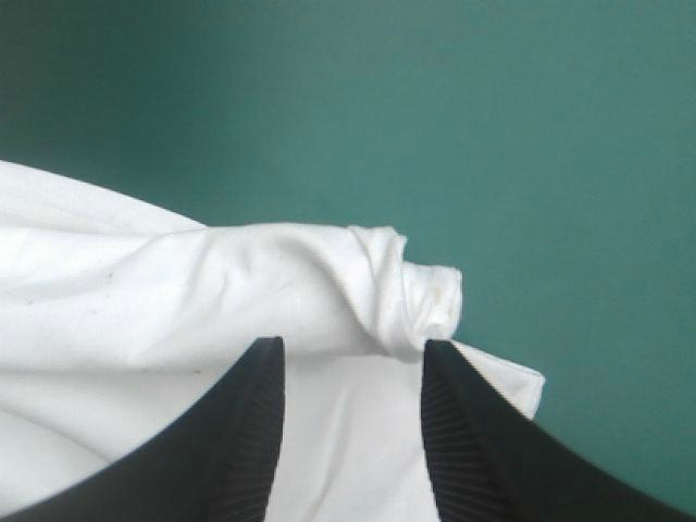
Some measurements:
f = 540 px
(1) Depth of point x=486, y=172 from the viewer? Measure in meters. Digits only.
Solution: 0.235
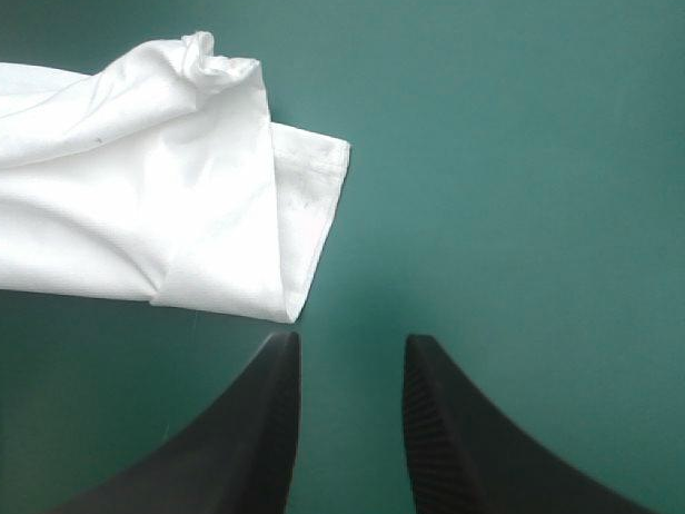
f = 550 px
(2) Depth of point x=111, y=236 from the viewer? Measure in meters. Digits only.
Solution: 0.310
